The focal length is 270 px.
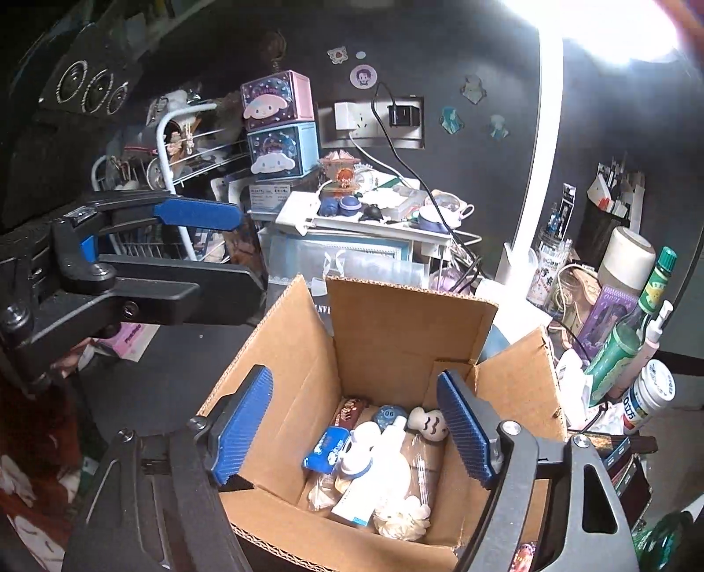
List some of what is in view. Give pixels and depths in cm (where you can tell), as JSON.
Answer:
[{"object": "blue packet", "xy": [323, 448], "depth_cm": 23.6}, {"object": "open cardboard box", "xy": [396, 334], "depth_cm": 22.5}, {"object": "tube", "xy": [352, 505], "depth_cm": 19.5}, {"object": "green bottle", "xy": [634, 334]}]

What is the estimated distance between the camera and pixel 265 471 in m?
0.163

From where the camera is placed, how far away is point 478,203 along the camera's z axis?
43.4 centimetres

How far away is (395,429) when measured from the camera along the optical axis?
9.86 inches

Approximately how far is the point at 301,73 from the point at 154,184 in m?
0.344

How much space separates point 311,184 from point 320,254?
128 mm

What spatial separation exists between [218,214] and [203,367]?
0.306 meters

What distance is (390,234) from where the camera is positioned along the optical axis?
0.351 m

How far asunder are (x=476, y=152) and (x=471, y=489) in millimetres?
475

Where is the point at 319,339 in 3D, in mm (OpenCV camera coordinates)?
(-29, 36, 241)

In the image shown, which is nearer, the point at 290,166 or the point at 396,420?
the point at 396,420

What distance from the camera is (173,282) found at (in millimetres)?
64

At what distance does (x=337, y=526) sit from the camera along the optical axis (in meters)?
0.127

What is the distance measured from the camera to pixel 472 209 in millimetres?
437

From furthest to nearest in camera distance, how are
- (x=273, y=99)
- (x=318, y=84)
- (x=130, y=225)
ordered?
(x=318, y=84) > (x=273, y=99) > (x=130, y=225)

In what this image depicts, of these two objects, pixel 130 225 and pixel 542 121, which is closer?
pixel 130 225

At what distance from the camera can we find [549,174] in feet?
0.760

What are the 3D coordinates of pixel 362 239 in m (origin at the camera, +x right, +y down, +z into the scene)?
(0.015, -0.084, 0.369)
